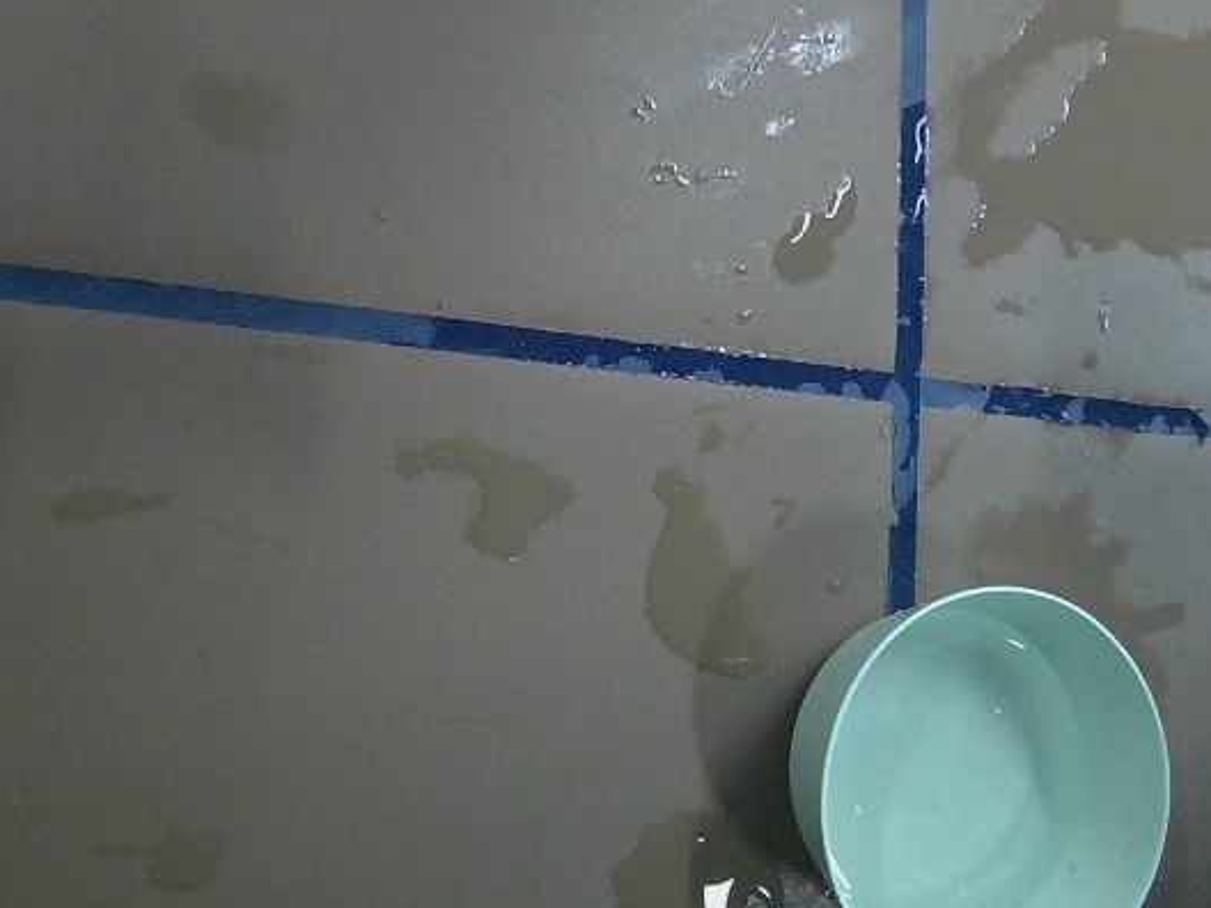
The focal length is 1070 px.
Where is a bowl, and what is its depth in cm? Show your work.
Location: (978, 773)
Opposite edges: (790, 778), (1168, 778)
Size in the image = 1168 - 790 = 378 px
True size ~ 11.9 cm
Depth = focal length * true size / size in the image = 1070 * 11.9 / 378 = 33.7 cm
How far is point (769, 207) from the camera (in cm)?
35.4
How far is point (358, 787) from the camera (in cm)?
30.1
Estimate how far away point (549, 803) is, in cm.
31.6
